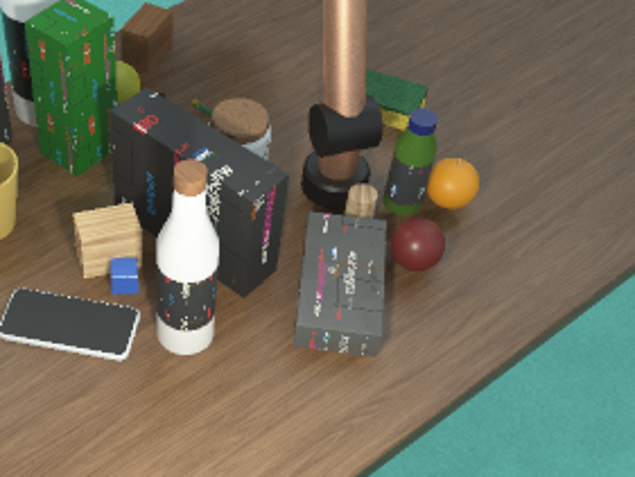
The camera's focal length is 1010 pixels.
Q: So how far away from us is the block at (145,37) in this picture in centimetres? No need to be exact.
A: 131
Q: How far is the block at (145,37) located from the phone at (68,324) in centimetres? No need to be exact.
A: 44
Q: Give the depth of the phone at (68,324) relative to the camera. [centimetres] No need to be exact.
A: 104
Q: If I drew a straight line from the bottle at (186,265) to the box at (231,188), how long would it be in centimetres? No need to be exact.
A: 11
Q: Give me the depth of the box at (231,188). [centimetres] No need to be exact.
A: 101
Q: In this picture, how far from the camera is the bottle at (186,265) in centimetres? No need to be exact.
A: 94
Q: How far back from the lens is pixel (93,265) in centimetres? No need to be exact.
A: 109
